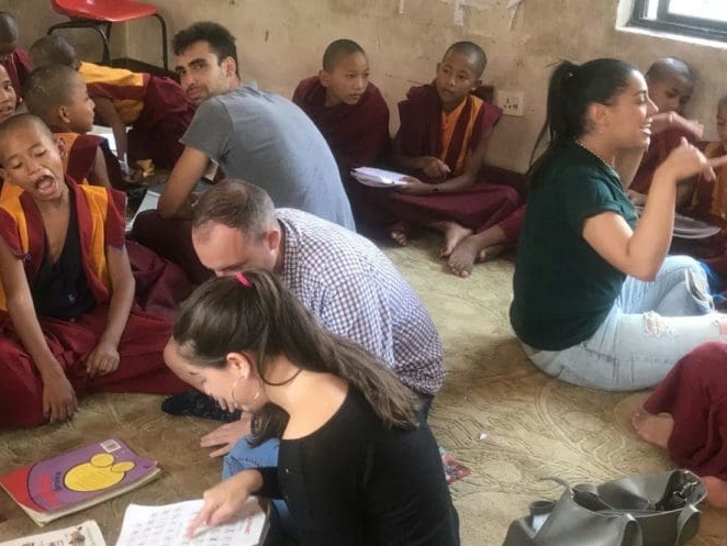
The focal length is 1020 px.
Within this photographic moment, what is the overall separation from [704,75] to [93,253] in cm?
254

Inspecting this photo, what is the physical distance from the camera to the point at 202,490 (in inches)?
102

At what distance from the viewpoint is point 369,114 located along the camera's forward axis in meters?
4.64

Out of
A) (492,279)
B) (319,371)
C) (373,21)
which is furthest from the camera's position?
(373,21)

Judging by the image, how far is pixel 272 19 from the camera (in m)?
5.59

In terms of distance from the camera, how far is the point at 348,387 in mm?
1658

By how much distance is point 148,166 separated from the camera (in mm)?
4719

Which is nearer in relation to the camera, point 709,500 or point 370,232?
point 709,500

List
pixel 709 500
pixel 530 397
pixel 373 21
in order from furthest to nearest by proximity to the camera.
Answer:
pixel 373 21 > pixel 530 397 > pixel 709 500

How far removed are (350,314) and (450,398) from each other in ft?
3.16

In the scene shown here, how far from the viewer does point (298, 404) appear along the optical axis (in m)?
1.68

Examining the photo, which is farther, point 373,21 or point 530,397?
point 373,21

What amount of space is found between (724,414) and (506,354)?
861mm

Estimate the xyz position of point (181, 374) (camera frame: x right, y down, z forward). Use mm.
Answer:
(-517, 287, 2872)

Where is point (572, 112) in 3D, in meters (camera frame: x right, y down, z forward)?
(0.59, -0.46, 2.94)

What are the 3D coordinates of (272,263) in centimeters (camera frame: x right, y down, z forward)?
(-20, -2, 225)

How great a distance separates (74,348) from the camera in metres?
3.00

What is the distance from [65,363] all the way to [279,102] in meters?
1.06

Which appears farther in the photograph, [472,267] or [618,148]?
[472,267]

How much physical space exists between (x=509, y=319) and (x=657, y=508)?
1.36 meters

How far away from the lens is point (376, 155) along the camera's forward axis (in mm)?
4713

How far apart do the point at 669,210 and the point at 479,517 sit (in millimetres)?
935

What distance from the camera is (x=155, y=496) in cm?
257
